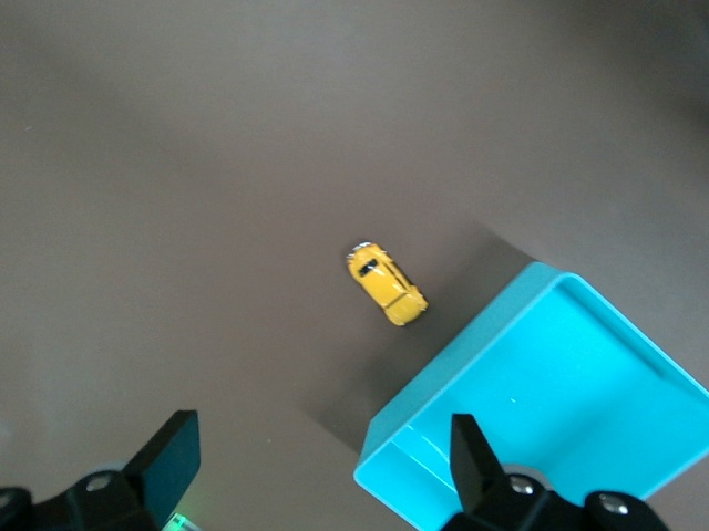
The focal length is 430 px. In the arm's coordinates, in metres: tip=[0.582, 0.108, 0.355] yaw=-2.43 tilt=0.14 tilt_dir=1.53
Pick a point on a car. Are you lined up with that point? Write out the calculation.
Car: pixel (374, 271)
Where the gripper would land: (372, 256)
Error right in the picture ≈ 0.003 m
Error up in the picture ≈ -0.016 m
Picture right, in the arm's axes = (cos(yaw), sin(yaw)) = (cos(-2.43), sin(-2.43)) = (-0.757, -0.653)
Picture up, in the arm's axes = (-sin(yaw), cos(yaw)) = (0.653, -0.757)
Move = error right × picture right + error up × picture up = 0.003 × (-0.757, -0.653) + (-0.016) × (0.653, -0.757) = (-0.013, 0.010) m
Goal = tip + move = (0.582, 0.108) + (-0.013, 0.010) = (0.569, 0.118) m
Distance to move = √((-0.013)² + 0.010²) = 0.016 m
Lined up (within 0.02 m)? 0.016 < 0.02, so yes
